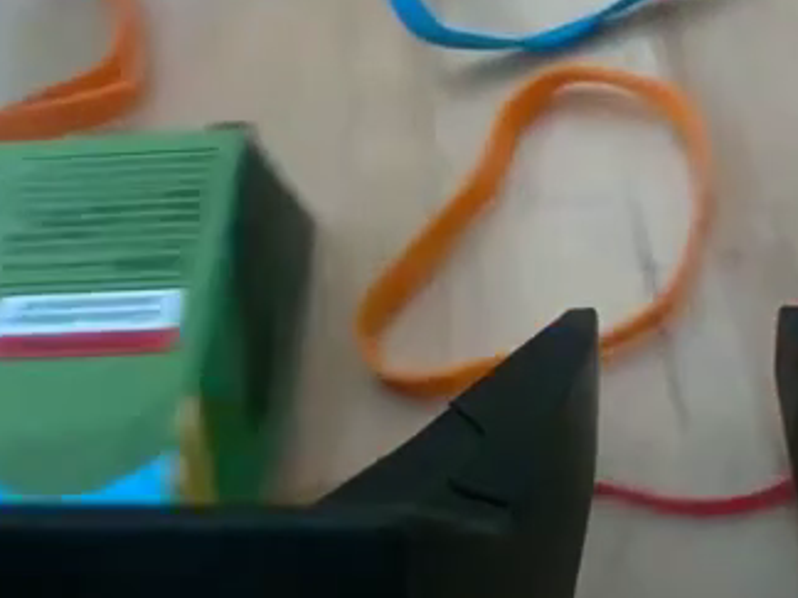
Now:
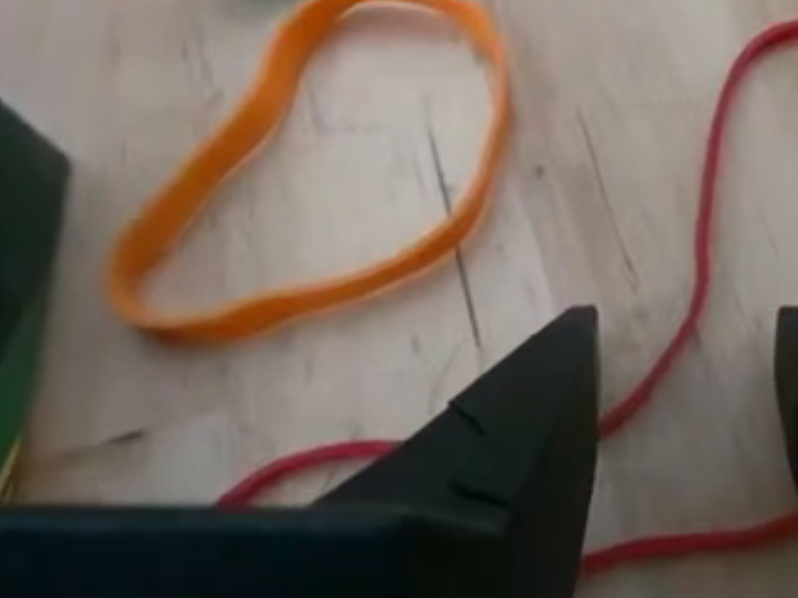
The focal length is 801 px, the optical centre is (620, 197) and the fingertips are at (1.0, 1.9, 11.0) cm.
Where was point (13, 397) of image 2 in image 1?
[277, 434]
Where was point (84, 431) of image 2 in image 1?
[327, 468]
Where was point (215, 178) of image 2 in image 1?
[442, 245]
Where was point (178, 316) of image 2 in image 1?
[410, 370]
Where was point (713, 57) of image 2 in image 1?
out of view
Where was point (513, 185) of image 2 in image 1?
[711, 268]
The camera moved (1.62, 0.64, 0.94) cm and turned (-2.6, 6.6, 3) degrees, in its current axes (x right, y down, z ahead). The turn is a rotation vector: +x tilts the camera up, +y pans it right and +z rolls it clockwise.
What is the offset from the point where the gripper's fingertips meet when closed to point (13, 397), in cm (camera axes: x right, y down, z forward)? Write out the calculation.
Match in image 1: (277, 434)
Lens distortion: small
Without the rotation = (277, 434) rotated by (2.6, -6.6, -3) degrees = (180, 428)
Disparity in x = 180 − 13 = 167 px
Pixels from centre = 180 − 620 = -440 px
Depth = (focal length × move right − pixels from centre × move ahead) / disparity = (801 × 1.62 − (-440) × 0.94) / 167 = (1297.62 − (-413.6)) / 167 = 1711.22 / 167 = 10.2 cm
Right of the camera = (x − centre x) × depth / focal length = (13 − 620) × 10.2 / 801 = -7.7 cm
Down from the camera = (y − centre y) × depth / focal length = (397 − 197) × 10.2 / 801 = 2.5 cm
Offset = (right, down, depth) − fingertips = (-7.7, 2.5, 10.2) − (1.0, 1.9, 11.0) = (-8.7, 0.6, -0.8) cm
Would the fingertips close on that exact spot? no
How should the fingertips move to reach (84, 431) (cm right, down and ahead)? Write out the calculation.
Match in image 1: (327, 468)
Lens distortion: small
Without the rotation = (327, 468) rotated by (2.6, -6.6, -3) degrees = (237, 458)
Disparity in x = 237 − 84 = 153 px
Pixels from centre = 237 − 620 = -383 px
Depth = (focal length × move right − pixels from centre × move ahead) / disparity = (801 × 1.62 − (-383) × 0.94) / 153 = (1297.62 − (-360.02)) / 153 = 1657.64 / 153 = 10.8 cm
Right of the camera = (x − centre x) × depth / focal length = (84 − 620) × 10.8 / 801 = -7.2 cm
Down from the camera = (y − centre y) × depth / focal length = (431 − 197) × 10.8 / 801 = 3.2 cm
Offset = (right, down, depth) − fingertips = (-7.2, 3.2, 10.8) − (1.0, 1.9, 11.0) = (-8.2, 1.3, -0.2) cm
Would the fingertips close on that exact spot? no
